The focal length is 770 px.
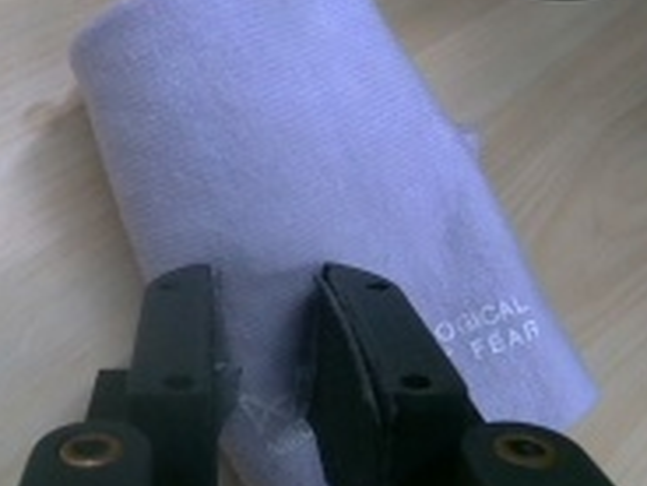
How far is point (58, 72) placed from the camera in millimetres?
126

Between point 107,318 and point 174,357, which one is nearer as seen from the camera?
point 174,357

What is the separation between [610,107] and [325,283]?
138 millimetres

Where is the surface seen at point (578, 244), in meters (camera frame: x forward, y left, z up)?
(0.184, -0.056, -0.001)

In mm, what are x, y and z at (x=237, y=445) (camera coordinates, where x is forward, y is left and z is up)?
(97, 11, -26)

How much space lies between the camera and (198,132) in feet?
0.304

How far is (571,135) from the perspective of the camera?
194 mm

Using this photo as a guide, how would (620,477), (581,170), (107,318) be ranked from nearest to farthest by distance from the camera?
(107,318) → (620,477) → (581,170)

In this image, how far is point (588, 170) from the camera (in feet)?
0.635

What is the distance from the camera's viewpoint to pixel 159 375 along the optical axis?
7.0 cm

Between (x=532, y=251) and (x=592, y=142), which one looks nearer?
(x=532, y=251)

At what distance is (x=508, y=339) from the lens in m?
0.103

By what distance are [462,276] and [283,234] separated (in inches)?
0.96

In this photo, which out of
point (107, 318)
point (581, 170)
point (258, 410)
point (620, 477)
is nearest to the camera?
point (258, 410)

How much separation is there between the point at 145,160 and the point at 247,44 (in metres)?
0.019

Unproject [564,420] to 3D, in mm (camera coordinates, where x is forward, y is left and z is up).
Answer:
(103, -30, -23)

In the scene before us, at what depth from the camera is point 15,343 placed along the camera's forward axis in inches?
4.33

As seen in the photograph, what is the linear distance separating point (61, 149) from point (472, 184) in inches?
2.58

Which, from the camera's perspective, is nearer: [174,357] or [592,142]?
[174,357]

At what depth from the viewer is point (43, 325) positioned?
0.371 feet

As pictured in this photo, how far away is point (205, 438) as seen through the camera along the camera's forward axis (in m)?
0.069

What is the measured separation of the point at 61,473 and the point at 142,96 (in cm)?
5.0

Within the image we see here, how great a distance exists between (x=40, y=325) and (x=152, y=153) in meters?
0.038
